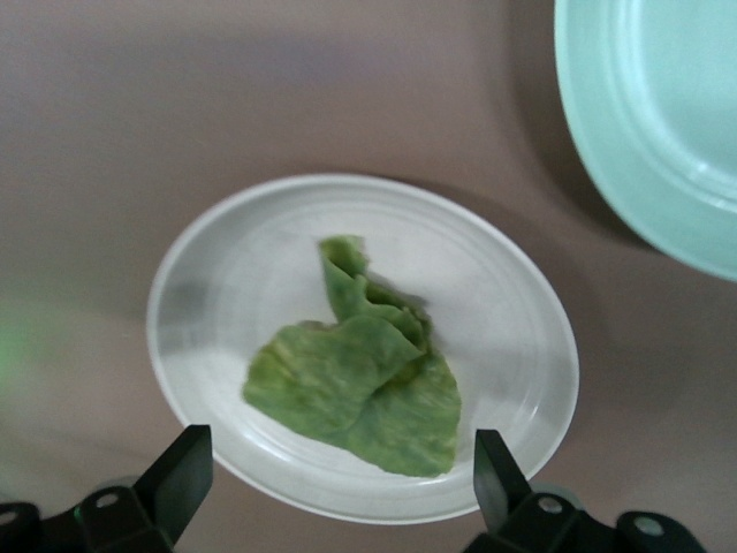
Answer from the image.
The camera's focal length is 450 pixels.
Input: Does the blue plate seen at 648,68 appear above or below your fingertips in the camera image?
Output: The blue plate seen at 648,68 appears above the fingertips in the camera image.
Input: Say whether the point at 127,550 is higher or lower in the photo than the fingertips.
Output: In the photo, the point at 127,550 appears lower than the fingertips.
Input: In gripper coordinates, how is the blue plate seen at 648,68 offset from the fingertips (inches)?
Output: Move 3.7 in right, 5.1 in up and 0.8 in back.
